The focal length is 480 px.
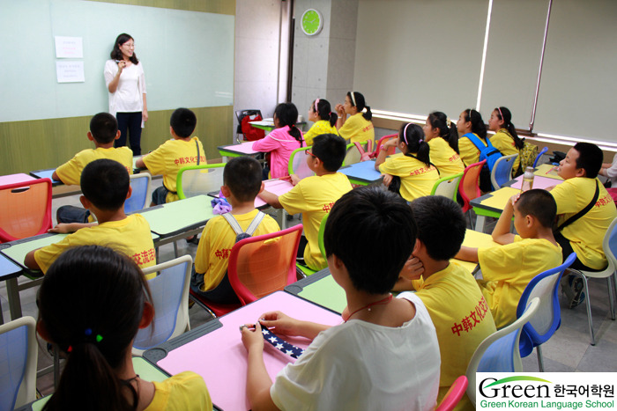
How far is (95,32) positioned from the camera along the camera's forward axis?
5.38 m

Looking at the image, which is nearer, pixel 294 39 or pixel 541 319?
pixel 541 319

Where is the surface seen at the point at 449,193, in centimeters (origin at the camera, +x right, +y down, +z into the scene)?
(112, -10, 379)

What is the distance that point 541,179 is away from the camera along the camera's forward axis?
171 inches

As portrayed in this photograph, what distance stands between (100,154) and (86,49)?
2587 millimetres

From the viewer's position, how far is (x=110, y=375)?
0.84 meters

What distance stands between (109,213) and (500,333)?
161cm

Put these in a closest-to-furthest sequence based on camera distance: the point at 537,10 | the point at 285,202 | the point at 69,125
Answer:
the point at 285,202 → the point at 69,125 → the point at 537,10

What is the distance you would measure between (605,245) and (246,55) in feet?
20.4

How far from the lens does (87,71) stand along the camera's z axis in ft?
17.8

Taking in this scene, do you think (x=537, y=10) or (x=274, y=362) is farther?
(x=537, y=10)

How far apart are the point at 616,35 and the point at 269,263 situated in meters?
5.98

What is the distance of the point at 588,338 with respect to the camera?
309 cm

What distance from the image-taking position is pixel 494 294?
7.18 ft

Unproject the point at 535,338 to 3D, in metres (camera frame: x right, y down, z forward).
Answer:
(1.01, 0.59, 2.12)

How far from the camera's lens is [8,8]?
4.64m

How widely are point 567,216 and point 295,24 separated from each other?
5.96m

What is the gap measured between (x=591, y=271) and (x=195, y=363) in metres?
2.72

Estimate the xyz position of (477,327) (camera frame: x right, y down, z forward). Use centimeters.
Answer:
(55, 40, 154)

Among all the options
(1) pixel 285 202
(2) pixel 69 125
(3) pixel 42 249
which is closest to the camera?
(3) pixel 42 249

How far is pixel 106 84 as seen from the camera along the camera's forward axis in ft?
18.4

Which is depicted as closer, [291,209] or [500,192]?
[291,209]

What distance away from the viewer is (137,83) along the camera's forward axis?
5809 mm
